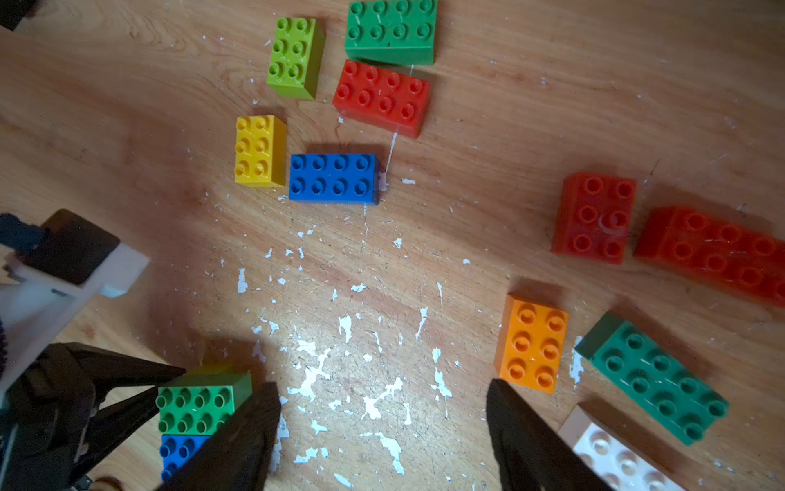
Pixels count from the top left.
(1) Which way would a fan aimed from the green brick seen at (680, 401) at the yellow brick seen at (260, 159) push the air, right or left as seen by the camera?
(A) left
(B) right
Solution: A
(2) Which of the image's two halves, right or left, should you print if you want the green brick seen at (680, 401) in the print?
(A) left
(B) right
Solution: B
